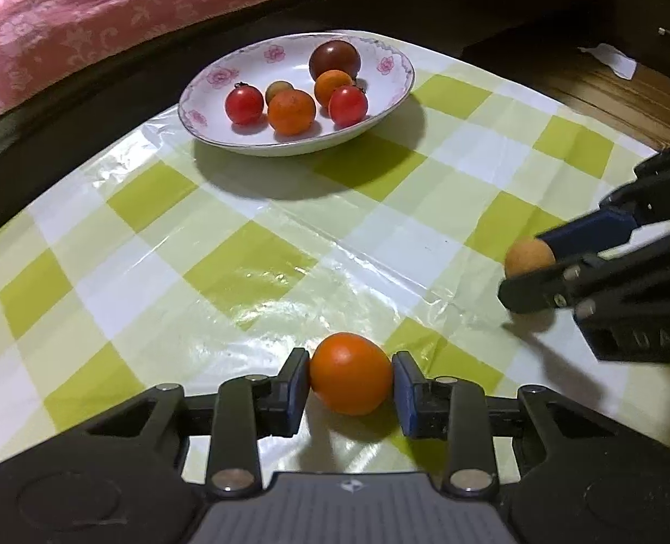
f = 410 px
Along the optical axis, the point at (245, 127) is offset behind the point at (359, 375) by 15 cm.
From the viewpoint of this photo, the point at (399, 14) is 46 cm away.
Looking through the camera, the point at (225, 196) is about 26 cm away.
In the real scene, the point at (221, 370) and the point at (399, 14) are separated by 50 cm, point to point.
